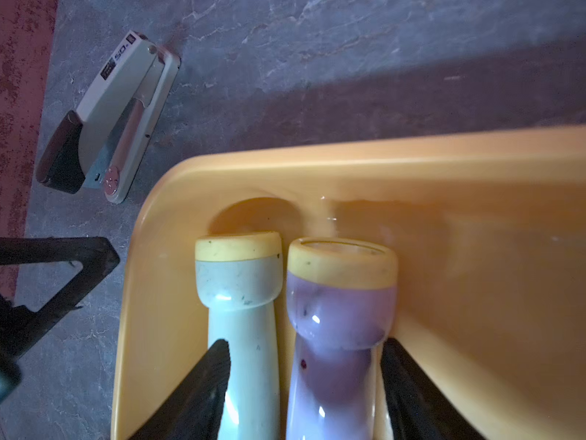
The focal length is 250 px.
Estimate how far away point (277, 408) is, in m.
0.126
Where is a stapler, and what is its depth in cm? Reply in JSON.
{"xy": [138, 72], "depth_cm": 20.6}
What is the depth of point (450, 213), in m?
0.104
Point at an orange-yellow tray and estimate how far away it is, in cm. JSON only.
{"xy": [517, 219], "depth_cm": 9.3}
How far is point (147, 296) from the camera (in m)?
0.128
